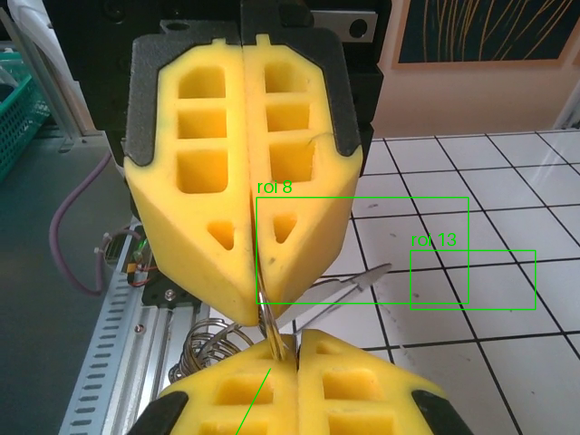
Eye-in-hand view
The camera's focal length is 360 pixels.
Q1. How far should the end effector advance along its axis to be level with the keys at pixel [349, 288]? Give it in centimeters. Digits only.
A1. 28.4

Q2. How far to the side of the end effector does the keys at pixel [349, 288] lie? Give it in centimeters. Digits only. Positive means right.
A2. 6.9

